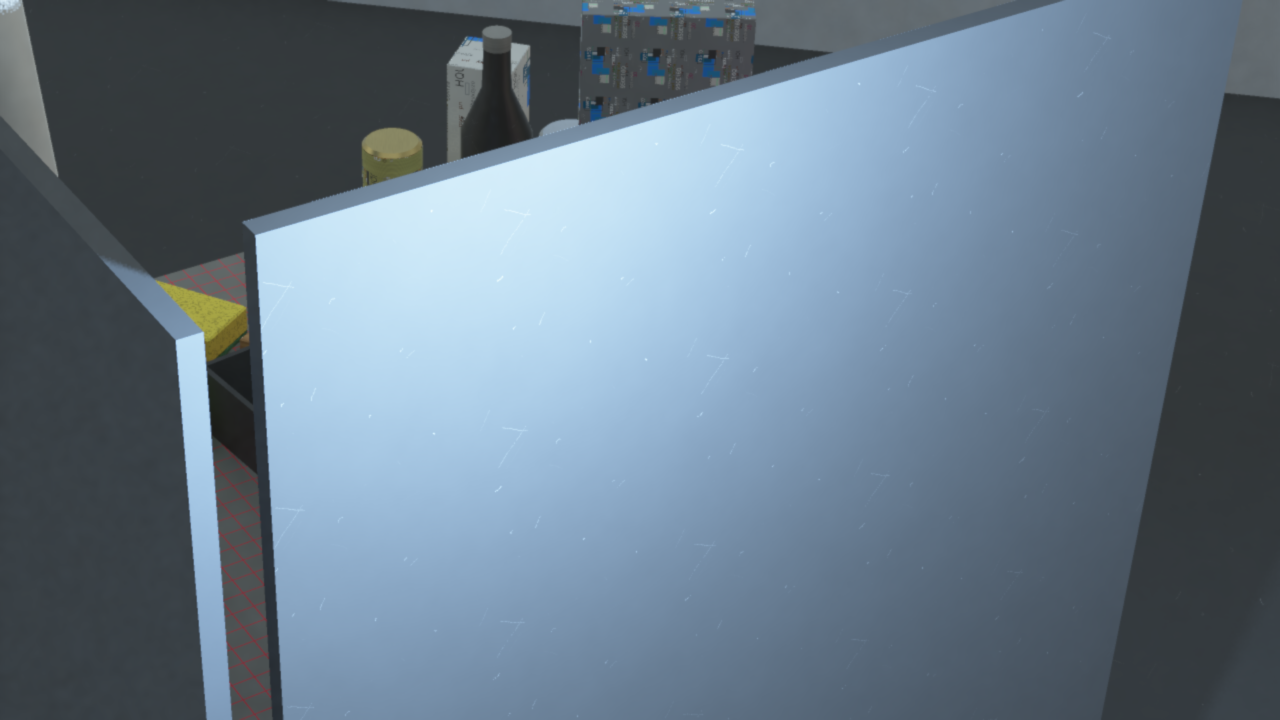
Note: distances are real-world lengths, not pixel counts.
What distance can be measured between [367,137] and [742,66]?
437 millimetres

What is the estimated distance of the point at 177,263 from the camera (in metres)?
4.242

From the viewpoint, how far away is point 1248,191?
15.138 ft

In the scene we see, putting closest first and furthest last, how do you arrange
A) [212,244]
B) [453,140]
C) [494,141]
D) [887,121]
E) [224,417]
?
[887,121], [224,417], [494,141], [453,140], [212,244]

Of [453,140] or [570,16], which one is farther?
[570,16]

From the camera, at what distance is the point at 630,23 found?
2460 mm

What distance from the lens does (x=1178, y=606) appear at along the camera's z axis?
3.558m

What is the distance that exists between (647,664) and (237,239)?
95.56 inches

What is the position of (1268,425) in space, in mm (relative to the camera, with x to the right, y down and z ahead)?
(1039, 108, 3959)

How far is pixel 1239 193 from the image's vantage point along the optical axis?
4.606 metres

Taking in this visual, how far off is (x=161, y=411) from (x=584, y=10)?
93.2 centimetres

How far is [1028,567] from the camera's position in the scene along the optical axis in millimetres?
2322

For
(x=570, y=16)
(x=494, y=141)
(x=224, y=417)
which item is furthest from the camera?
(x=570, y=16)

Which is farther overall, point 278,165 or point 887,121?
point 278,165

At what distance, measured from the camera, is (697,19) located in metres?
2.459

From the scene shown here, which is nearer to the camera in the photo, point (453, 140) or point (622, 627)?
point (622, 627)

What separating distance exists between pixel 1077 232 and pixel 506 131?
665 millimetres

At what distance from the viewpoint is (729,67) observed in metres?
2.491

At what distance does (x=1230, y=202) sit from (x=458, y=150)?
7.603 ft

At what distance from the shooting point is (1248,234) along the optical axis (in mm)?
4477

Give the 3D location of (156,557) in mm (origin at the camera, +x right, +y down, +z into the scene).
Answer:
(-357, 146, 1770)

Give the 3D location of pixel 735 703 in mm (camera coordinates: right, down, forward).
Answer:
(86, 309, 2155)

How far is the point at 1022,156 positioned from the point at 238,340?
0.904 m
